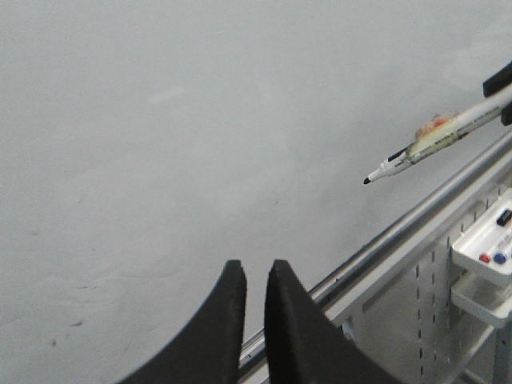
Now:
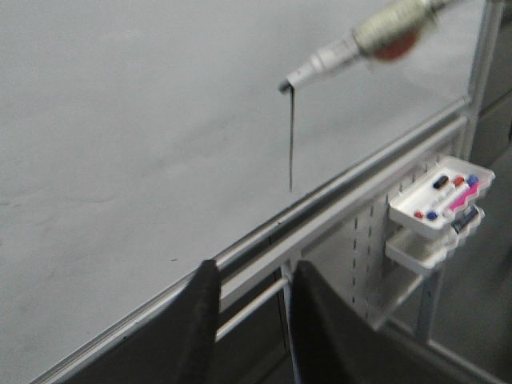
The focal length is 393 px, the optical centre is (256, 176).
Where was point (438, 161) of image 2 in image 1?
[499, 194]
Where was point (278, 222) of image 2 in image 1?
[336, 279]
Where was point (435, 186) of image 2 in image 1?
[499, 222]
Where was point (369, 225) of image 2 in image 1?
[431, 271]
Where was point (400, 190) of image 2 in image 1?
[462, 231]
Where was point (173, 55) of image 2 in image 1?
[227, 133]
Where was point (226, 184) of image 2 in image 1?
[283, 245]
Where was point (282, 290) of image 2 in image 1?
hidden
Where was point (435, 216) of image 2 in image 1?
[503, 258]
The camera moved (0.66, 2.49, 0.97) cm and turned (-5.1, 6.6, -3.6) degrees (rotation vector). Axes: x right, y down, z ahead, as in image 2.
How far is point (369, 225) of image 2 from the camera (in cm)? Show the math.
Same point in image 1: (431, 271)
Lens distortion: small
Corrected for the turn = (431, 271) rotated by (5.1, -6.6, 3.6) degrees = (372, 240)
Parallax in y = 240 − 225 = 15 px
Pixels from centre = 240 − 176 = 64 px
Depth = (focal length × move down − pixels from centre × move ahead) / parallax = (393 × 2.49 − 64 × 0.97) / 15 = (978.57 − 62.08) / 15 = 916.49 / 15 = 61.1 cm
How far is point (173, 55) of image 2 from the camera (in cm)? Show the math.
Same point in image 1: (227, 133)
Lens distortion: small
Corrected for the turn = (227, 133) rotated by (5.1, -6.6, 3.6) degrees = (184, 93)
Parallax in y = 93 − 55 = 38 px
Pixels from centre = 93 − 176 = -83 px
Depth = (focal length × move down − pixels from centre × move ahead) / parallax = (393 × 2.49 − (-83) × 0.97) / 38 = (978.57 − (-80.51)) / 38 = 1059.08 / 38 = 27.9 cm
